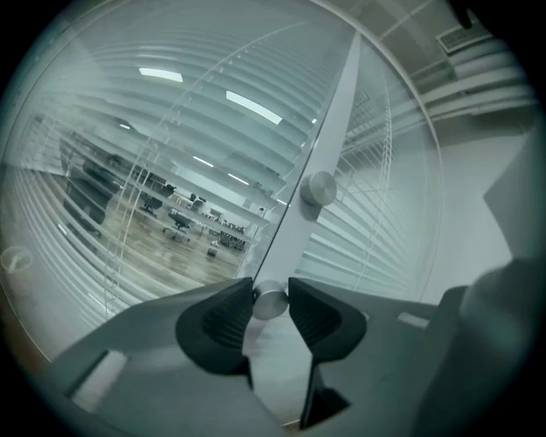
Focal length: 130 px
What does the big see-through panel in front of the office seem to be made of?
Clear glass
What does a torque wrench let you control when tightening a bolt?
How much turning force is applied
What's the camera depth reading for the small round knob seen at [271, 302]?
about 10 cm
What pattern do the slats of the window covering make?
They make a pattern of roughly parallel stripes that look curved through the lens.
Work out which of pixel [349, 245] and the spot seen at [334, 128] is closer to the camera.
the spot seen at [334, 128]
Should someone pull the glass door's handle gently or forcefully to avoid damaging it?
Gently
